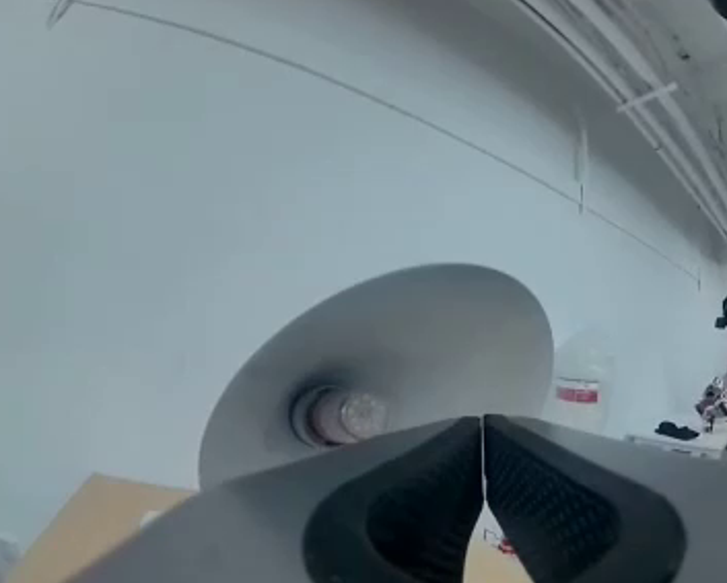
**Question:** Please give distance of the point at 456,81 from the point at 379,112. Use centimetres. Roughly is fine. Format: JSON
**Answer:** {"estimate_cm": 47}

**Question:** Say the depth of the point at 666,404. Use centimetres. Roughly is fine. Format: JSON
**Answer:** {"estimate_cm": 165}

**Question:** Is it the point at 186,312 or the point at 417,116 that's farther from the camera? Format: JSON
**Answer:** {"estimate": "point at 417,116"}

**Question:** Is the point at 579,143 out past 60 cm from the camera? Format: JSON
**Answer:** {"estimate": true}

**Question:** Along the viewing direction, how far away is the point at 456,81? Use centimetres. Roughly is fine. Format: JSON
**Answer:** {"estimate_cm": 120}

**Question:** Along the camera's depth axis, how much farther is the point at 509,120 than the point at 379,112? Use centimetres. Roughly is fine. Format: JSON
**Answer:** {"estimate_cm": 21}

